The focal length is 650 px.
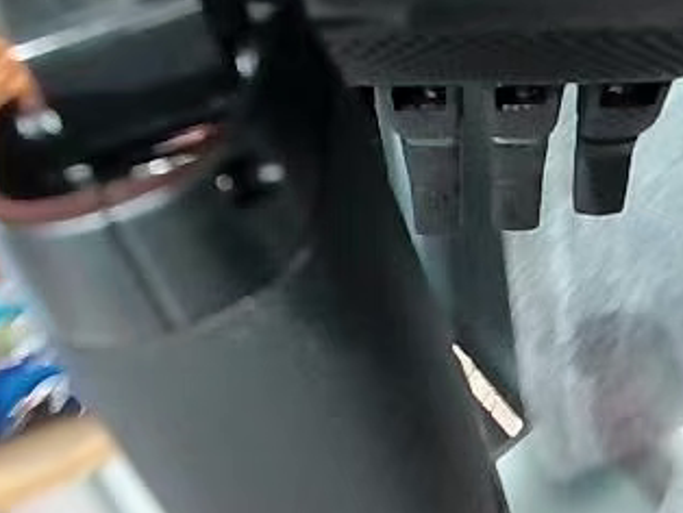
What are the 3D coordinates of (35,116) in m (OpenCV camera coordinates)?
(-0.026, -0.012, 0.063)

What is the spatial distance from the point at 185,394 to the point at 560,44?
0.055m

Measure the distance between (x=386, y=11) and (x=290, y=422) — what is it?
0.042 meters

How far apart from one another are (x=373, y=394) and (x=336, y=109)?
3.1 cm

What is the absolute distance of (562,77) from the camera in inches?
3.28

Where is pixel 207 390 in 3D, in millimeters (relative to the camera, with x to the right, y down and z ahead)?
(-13, 13, 66)

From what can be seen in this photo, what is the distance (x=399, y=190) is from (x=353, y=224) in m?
0.117

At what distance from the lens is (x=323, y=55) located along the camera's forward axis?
63mm

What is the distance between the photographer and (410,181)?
0.171 m

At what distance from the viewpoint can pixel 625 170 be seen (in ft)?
0.491

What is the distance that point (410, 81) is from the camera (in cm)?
8.7

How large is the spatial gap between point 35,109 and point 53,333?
0.020 meters

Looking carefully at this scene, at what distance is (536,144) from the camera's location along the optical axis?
0.541 ft

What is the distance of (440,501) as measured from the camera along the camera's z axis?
0.275 ft

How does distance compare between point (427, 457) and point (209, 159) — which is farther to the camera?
point (427, 457)

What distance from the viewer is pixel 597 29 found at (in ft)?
0.208

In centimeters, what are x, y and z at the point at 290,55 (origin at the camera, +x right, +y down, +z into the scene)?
(-0.4, -1.8, 6.0)

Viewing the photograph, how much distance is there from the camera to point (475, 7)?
5.6 centimetres

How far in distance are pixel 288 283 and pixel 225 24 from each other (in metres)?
0.023
